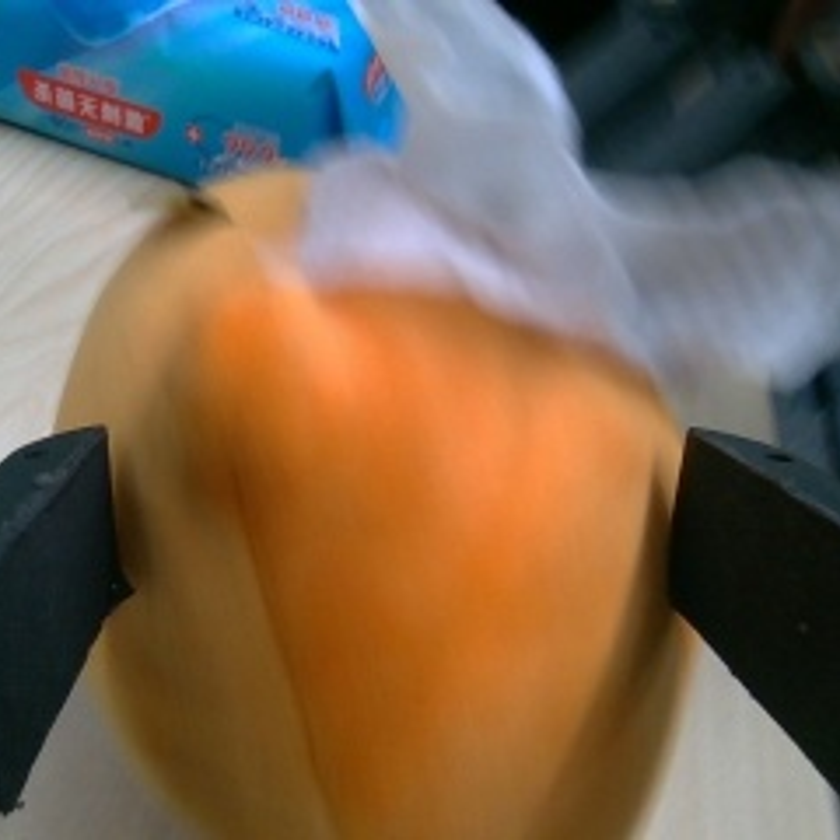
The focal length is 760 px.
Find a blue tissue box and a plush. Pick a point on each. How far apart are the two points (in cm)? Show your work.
Blue tissue box: at (204, 89), depth ≈ 27.5 cm
Plush: at (390, 659), depth ≈ 7.7 cm
Gap in the image plane ≈ 15.3 cm
Depth gap = 27.5 − 7.7 = 19.8 cm
Straight-line distance = √(gap in the image plane² + depth gap²) = √(15.3² + 19.8²) = 25.0 cm
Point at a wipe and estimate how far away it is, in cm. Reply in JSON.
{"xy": [715, 271], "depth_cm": 10.1}
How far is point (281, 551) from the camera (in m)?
0.076
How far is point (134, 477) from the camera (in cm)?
9.1
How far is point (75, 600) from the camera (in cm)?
8.3
